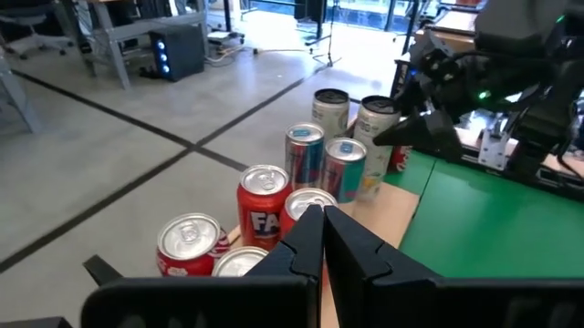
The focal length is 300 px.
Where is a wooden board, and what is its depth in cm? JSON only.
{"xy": [384, 215], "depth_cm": 47.0}
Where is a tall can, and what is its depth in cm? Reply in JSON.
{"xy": [265, 189], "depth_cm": 32.1}
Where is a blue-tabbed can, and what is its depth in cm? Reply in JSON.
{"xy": [345, 150], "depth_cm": 37.0}
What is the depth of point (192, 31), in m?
2.89
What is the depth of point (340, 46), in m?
4.12
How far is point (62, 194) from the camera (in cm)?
159.6
